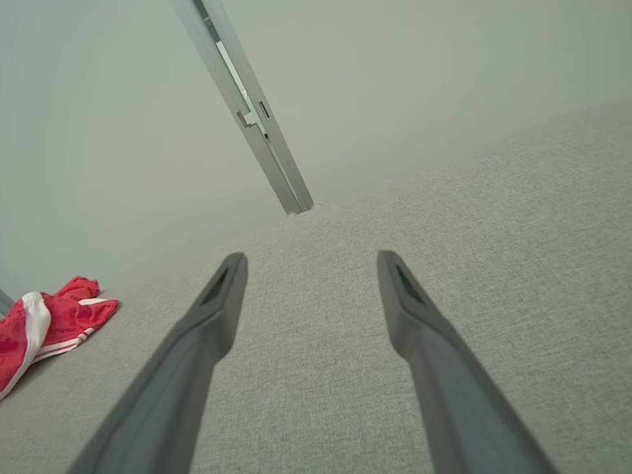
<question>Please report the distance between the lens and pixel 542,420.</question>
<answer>0.168m</answer>
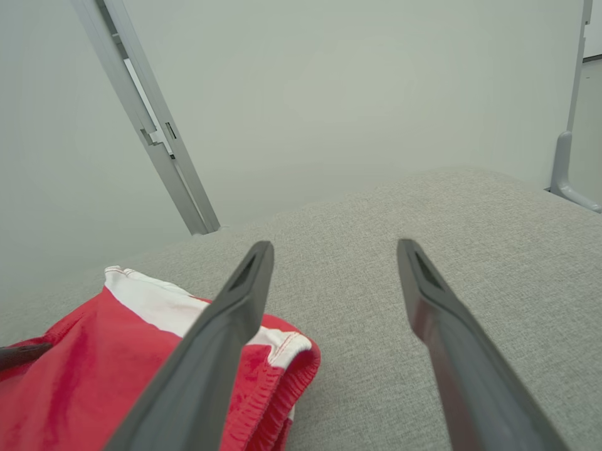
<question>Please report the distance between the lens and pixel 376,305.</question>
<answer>0.255m</answer>
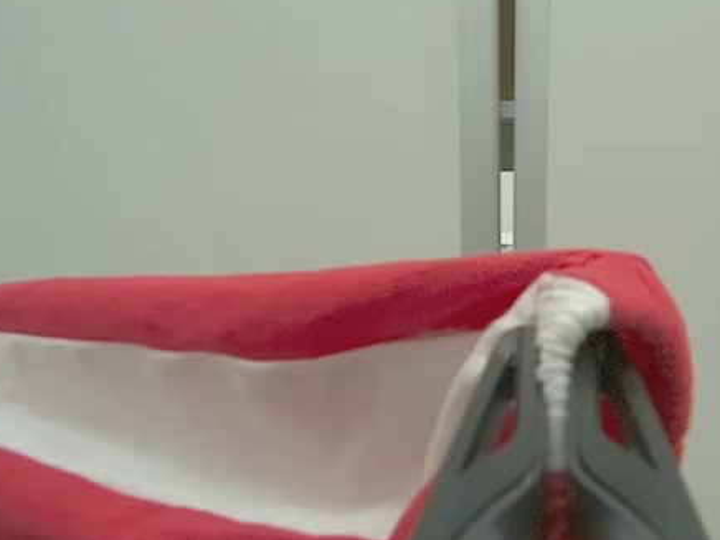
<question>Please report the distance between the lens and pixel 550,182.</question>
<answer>0.737m</answer>
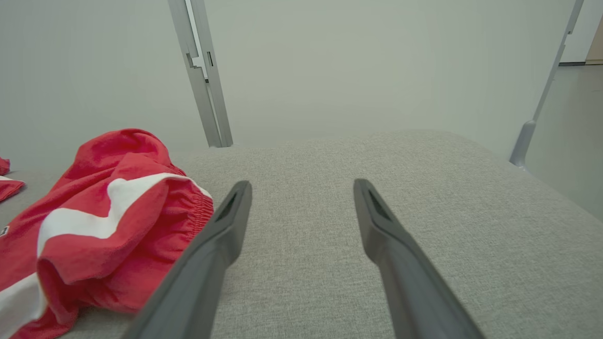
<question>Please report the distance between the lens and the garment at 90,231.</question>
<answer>0.168m</answer>
